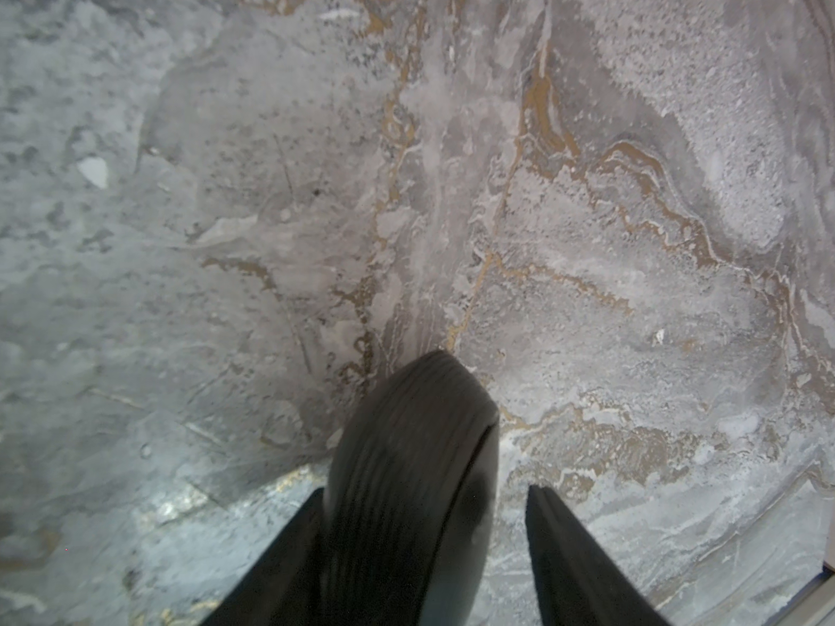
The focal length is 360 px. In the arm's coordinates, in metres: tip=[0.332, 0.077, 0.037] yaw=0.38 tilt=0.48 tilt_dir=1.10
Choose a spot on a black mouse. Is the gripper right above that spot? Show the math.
Black mouse: at (416, 456)
Where the gripper would land: (409, 450)
Offset right in the picture ~ -0.012 m
Offset up in the picture ~ 0.024 m
Picture right, in the arm's axes = (cos(yaw), sin(yaw)) = (cos(0.38), sin(0.38)) = (0.929, 0.371)
Picture up, in the arm's axes = (-sin(yaw), cos(yaw)) = (-0.371, 0.929)
Move = offset right * picture right + offset up * picture up = -0.012 * (0.929, 0.371) + 0.024 * (-0.371, 0.929) = (-0.020, 0.018) m
Target = tip + move = (0.332, 0.077) + (-0.020, 0.018) = (0.312, 0.095) m
Length of the move = sqrt((-0.020)**2 + 0.018**2) = 0.027 m
Lined up (within 0.02 m)? 0.027 >= 0.02, so no
